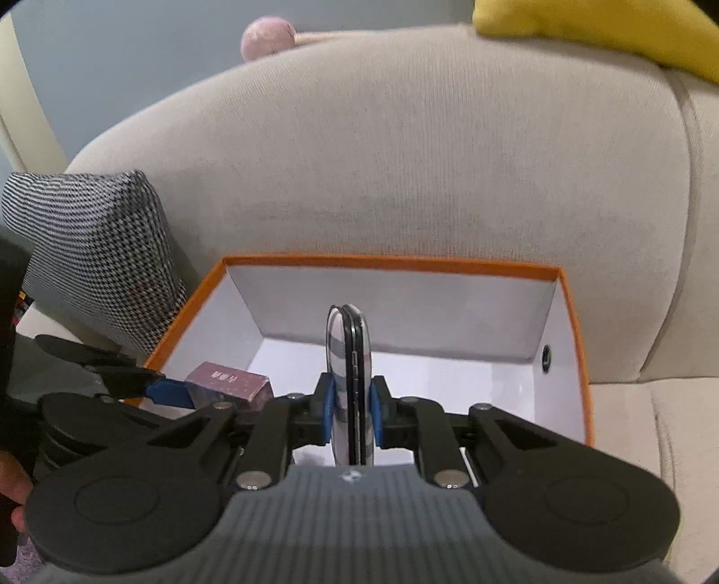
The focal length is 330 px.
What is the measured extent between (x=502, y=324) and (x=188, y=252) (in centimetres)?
35.1

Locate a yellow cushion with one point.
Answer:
[597, 32]

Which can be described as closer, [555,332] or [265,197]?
[555,332]

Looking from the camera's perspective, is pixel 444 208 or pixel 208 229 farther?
pixel 208 229

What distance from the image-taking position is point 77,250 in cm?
28.2

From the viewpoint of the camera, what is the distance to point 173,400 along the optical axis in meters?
0.205

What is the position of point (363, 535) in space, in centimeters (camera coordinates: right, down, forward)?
(0.1, 3.4, 4.2)

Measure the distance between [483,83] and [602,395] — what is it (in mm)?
326

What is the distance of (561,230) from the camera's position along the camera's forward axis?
0.800 ft

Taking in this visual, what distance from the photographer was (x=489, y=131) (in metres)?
0.233

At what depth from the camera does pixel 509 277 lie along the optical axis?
25.7cm

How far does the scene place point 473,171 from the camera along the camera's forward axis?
24.9 cm

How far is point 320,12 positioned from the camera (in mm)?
319

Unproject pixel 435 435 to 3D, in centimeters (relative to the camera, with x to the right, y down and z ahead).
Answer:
(2.0, 3.2, 7.8)

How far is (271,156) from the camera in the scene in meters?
0.296

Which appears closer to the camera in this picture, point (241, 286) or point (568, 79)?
point (568, 79)

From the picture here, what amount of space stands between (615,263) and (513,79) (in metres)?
0.181

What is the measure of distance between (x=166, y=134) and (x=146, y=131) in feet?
0.128
